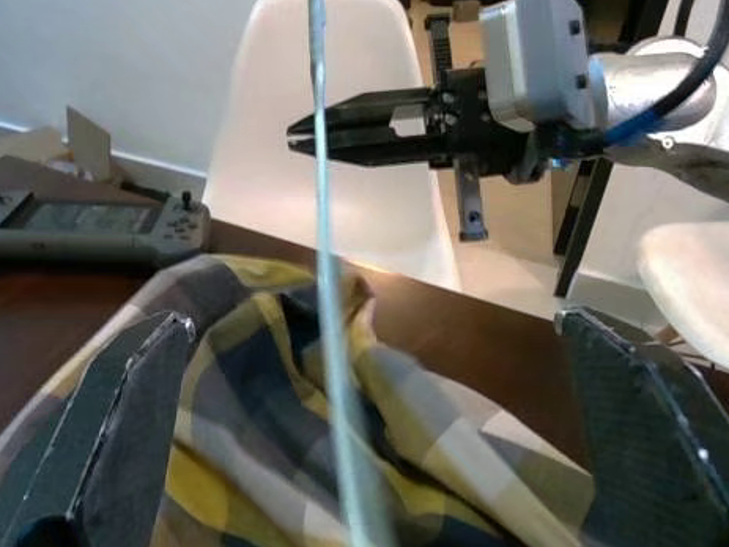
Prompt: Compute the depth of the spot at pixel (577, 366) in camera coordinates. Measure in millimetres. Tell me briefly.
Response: 111 millimeters.

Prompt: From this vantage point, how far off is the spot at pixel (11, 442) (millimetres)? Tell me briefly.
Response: Depth: 286 millimeters.

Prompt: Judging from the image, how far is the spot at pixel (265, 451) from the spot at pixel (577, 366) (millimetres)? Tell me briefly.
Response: The distance is about 218 millimeters.

